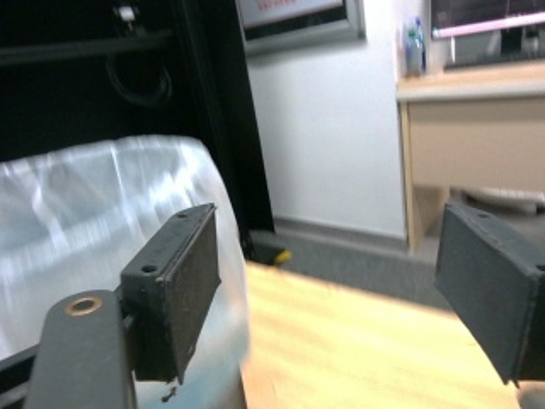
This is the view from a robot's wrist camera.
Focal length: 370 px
> Checking: how far is point (x=349, y=138) from my camera right now, in centimetres?
156.7
> Find the depth of point (x=94, y=198). Use centimetres.
34.2
> Guess how far point (x=198, y=128) is from the lens. Use centimetres.
160.2
> camera to point (x=215, y=339) distance pls
Use centimetres.
18.3
